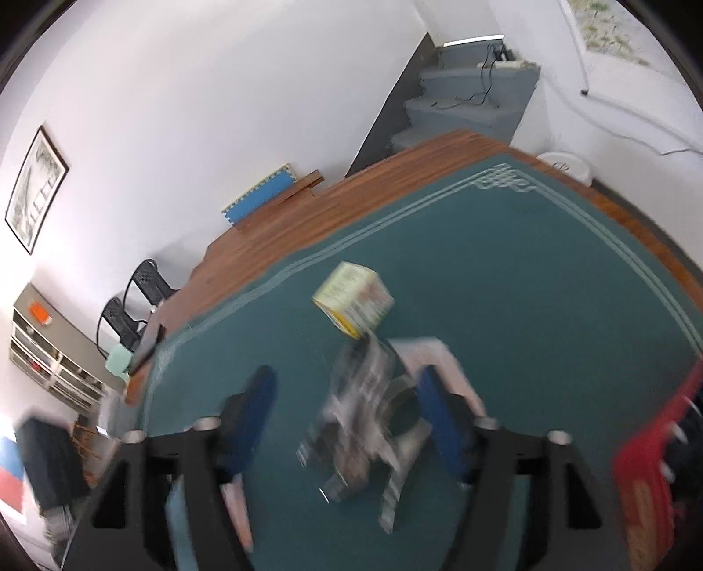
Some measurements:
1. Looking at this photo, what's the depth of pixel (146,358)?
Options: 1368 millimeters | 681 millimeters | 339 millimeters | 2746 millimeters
339 millimeters
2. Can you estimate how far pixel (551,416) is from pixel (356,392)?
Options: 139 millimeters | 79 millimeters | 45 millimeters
139 millimeters
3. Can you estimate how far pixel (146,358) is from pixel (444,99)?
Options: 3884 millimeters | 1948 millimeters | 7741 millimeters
1948 millimeters
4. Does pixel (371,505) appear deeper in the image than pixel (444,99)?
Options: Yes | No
No
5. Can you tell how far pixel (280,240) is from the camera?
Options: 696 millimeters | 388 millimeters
388 millimeters
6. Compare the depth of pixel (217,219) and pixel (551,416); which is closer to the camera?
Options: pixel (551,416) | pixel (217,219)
pixel (551,416)
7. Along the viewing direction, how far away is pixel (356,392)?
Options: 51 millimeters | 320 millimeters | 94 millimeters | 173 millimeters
173 millimeters
